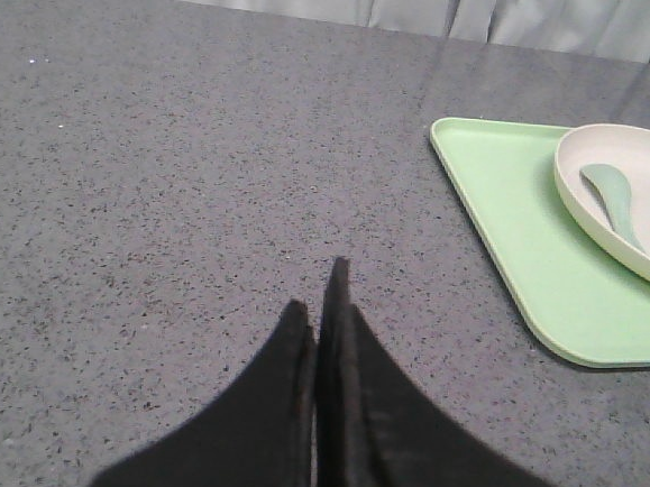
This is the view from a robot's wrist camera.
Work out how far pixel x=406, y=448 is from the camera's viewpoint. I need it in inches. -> Around 2.7in
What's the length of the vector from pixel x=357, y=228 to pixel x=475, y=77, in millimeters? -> Around 336mm
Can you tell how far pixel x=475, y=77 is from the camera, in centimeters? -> Around 62.7cm
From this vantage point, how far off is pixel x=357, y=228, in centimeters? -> Around 38.6cm
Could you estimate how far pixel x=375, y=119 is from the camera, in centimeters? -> Around 50.7cm
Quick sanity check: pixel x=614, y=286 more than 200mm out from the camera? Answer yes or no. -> Yes
